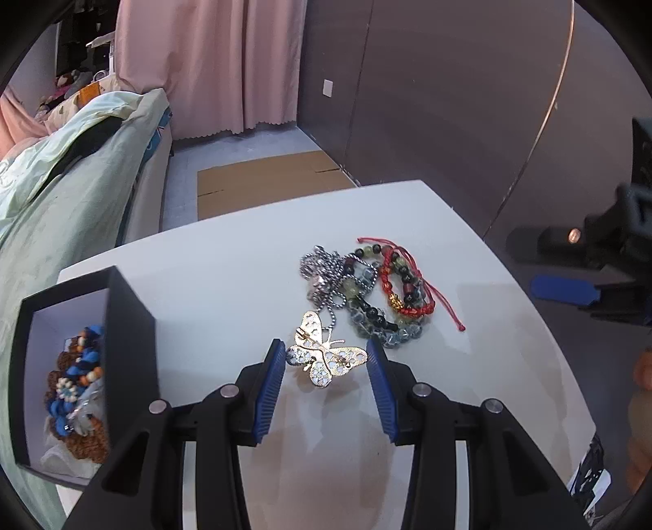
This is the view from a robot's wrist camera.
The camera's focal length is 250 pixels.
Report the point-to-point distance between the surface at <259, 138> and the surface at <338, 80>.
a: 34.6 cm
b: 64.8 cm
c: 18.4 cm
Answer:
b
Report the point-to-point distance between the surface at <455, 254> and the surface at <157, 395>.
a: 26.2 cm
b: 18.5 cm
c: 37.1 cm
d: 52.5 cm
Answer:
a
Report the point-to-point distance between the surface at <428, 324> and the surface at <408, 105>.
a: 77.4 cm
b: 131.3 cm
c: 45.7 cm
d: 222.7 cm
Answer:
a
camera to the surface at <259, 138> distance pls
a: 84.6 cm
b: 53.5 cm
c: 133.8 cm
Answer:
c
which is nearer, the surface at <455, 254> or the surface at <416, 310>
a: the surface at <455, 254>
b: the surface at <416, 310>
Answer:
b
How far into the scene is the surface at <338, 80>, counting from the camera?
a: 89.7 cm
b: 57.1 cm
Answer:
a
Guess how far the surface at <408, 105> is from the lens.
a: 136.9 cm
b: 63.1 cm
Answer:
b
What distance is the surface at <157, 395> from the camera at?
a: 17.9 cm
b: 11.3 cm
Answer:
b
